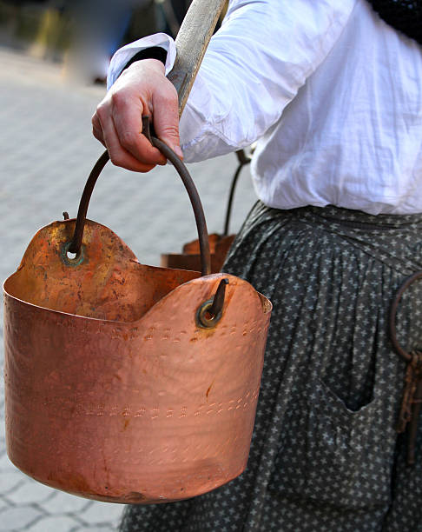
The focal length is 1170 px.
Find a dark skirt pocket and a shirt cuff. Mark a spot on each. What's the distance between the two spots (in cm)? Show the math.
Dark skirt pocket: at (332, 453), depth ≈ 149.6 cm
Shirt cuff: at (136, 49), depth ≈ 127.4 cm
Difference in the image plane ≈ 53.0 cm
Depth difference = 149.6 − 127.4 = 22.2 cm
Distance = √(difference in the image plane² + depth difference²) = √(53.0² + 22.2²) = 57.5 cm
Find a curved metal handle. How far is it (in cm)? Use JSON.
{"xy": [184, 179], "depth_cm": 114.8}
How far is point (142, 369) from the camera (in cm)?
112.4
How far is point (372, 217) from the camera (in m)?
1.494
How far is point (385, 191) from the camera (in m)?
1.430
